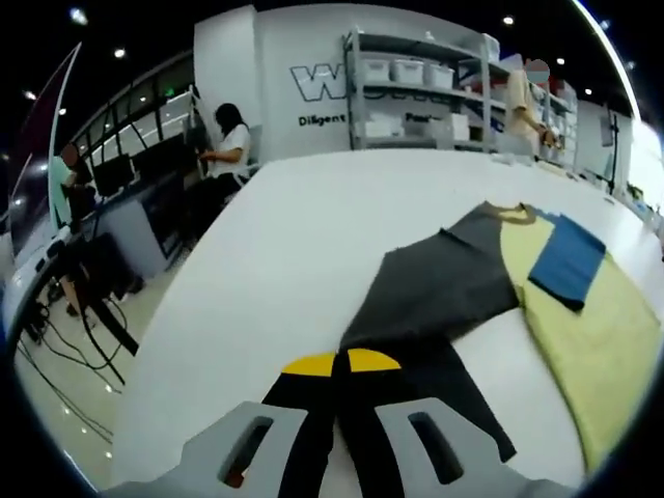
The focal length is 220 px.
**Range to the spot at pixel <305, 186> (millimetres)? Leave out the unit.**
493

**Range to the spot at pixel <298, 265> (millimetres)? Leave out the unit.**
241

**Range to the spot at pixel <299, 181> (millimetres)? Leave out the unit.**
537

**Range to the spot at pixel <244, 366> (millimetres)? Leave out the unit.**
138

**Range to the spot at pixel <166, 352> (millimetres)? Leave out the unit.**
142

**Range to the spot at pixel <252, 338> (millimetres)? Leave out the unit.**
161

